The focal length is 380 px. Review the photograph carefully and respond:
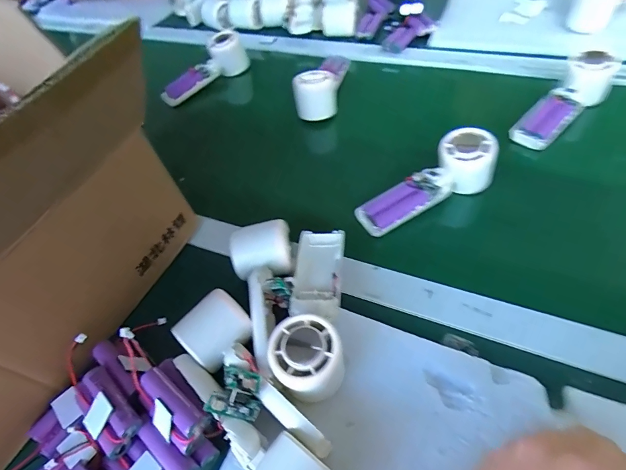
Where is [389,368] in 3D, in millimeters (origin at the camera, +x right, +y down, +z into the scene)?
(64, 112, 319)

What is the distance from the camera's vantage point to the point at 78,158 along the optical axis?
0.267 metres

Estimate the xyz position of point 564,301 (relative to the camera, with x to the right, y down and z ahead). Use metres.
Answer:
(0.376, 0.100, 0.570)

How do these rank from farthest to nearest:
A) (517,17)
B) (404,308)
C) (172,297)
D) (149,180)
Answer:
(517,17)
(172,297)
(149,180)
(404,308)

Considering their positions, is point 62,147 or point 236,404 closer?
point 62,147

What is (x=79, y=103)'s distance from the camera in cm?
23.1

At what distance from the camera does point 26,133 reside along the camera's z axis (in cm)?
20.3

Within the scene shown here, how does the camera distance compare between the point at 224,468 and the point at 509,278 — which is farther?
the point at 509,278

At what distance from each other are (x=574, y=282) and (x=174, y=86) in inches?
28.20

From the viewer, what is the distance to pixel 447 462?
27.9 centimetres

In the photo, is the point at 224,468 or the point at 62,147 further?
the point at 224,468

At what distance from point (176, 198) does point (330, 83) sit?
27.0 cm

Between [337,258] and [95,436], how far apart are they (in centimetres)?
24.5

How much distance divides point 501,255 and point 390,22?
47.7cm

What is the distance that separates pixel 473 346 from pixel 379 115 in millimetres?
594

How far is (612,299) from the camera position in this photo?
53.8cm

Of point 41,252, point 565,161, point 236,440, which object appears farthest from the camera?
point 565,161

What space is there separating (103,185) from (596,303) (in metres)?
0.644

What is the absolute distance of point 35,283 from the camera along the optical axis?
31.0 centimetres

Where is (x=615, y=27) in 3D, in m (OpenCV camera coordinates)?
(0.462, -0.317, 0.582)

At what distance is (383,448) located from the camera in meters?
0.290

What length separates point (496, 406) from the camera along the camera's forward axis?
29.3 centimetres

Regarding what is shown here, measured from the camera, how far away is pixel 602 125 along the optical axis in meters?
0.555
